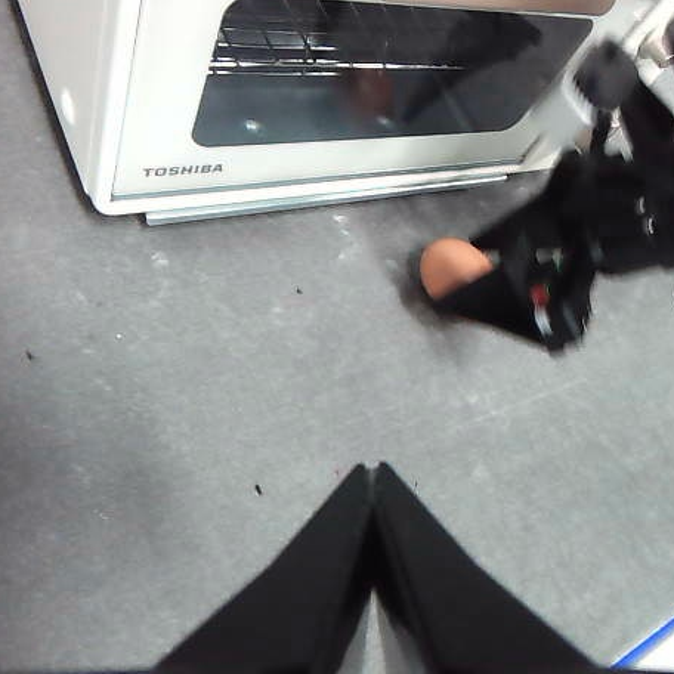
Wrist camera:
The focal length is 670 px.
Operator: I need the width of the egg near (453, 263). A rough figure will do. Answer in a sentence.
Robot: For the egg near (453, 263), the width is 39mm.
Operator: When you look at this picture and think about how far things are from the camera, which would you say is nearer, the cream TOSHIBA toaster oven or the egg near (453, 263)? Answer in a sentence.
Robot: Out of the cream TOSHIBA toaster oven and the egg near (453, 263), closest to the camera is the cream TOSHIBA toaster oven.
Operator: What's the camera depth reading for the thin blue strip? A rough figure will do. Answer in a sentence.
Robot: The estimated depth of the thin blue strip from the camera is 382mm.
